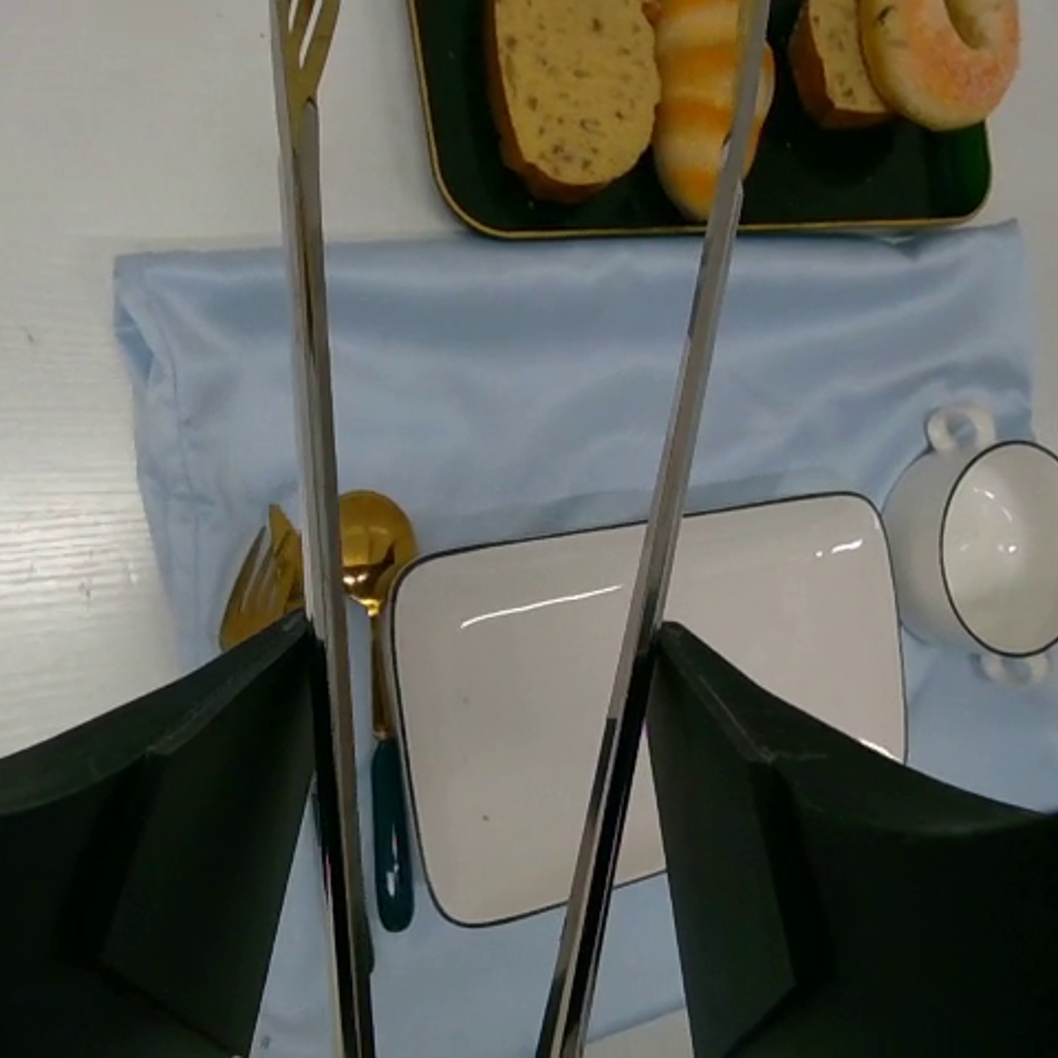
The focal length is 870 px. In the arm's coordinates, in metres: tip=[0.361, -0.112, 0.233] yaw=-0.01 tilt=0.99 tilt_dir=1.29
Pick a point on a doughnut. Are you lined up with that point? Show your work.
Doughnut: at (944, 56)
Spot straight below the gripper: (306, 605)
Gap right in the picture ~ 0.275 m
Gap up in the picture ~ 0.255 m
Picture right, in the arm's axes = (cos(yaw), sin(yaw)) = (cos(-0.01), sin(-0.01)) = (1.000, -0.010)
Picture up, in the arm's axes = (-sin(yaw), cos(yaw)) = (0.010, 1.000)
Move = gap right * picture right + gap up * picture up = 0.275 * (1.000, -0.010) + 0.255 * (0.010, 1.000) = (0.278, 0.252) m
Goal = tip + move = (0.361, -0.112) + (0.278, 0.252) = (0.639, 0.140) m
Distance to move = sqrt(0.278**2 + 0.252**2) = 0.375 m
Lined up (within 0.02 m)? 0.375 >= 0.02, so no
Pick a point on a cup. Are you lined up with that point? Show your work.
Cup: at (988, 519)
Spot straight below the gripper: (306, 605)
Gap right in the picture ~ 0.352 m
Gap up in the picture ~ 0.045 m
Picture right, in the arm's axes = (cos(yaw), sin(yaw)) = (cos(-0.01), sin(-0.01)) = (1.000, -0.010)
Picture up, in the arm's axes = (-sin(yaw), cos(yaw)) = (0.010, 1.000)
Move = gap right * picture right + gap up * picture up = 0.352 * (1.000, -0.010) + 0.045 * (0.010, 1.000) = (0.352, 0.041) m
Goal = tip + move = (0.361, -0.112) + (0.352, 0.041) = (0.713, -0.071) m
Distance to move = sqrt(0.352**2 + 0.041**2) = 0.354 m
Lined up (within 0.02 m)? 0.354 >= 0.02, so no
